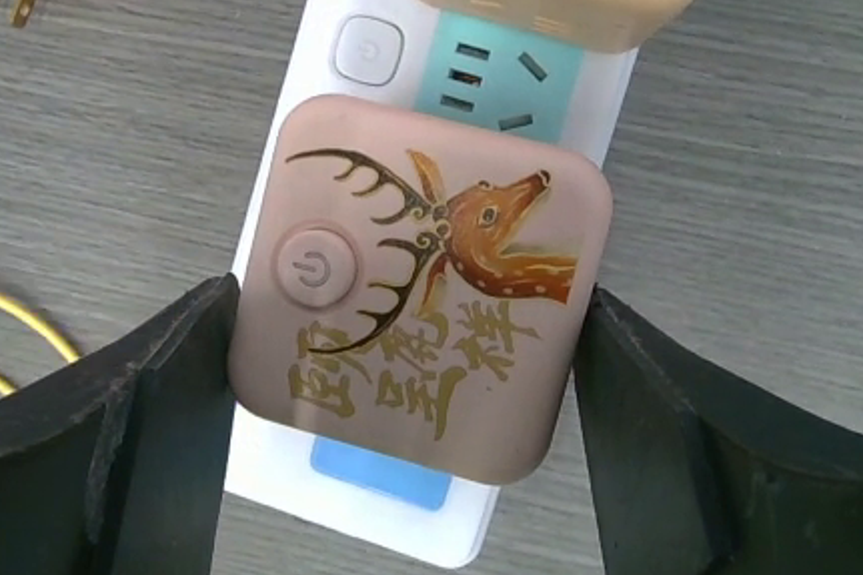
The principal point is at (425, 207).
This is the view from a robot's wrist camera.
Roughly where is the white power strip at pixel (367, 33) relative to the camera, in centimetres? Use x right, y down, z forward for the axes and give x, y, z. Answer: [-1.3, -3.9, 17.5]
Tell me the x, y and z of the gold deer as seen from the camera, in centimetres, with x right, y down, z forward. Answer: [0.7, 0.4, 12.2]
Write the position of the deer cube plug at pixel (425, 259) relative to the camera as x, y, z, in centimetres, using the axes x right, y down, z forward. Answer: [0.0, 0.8, 12.2]
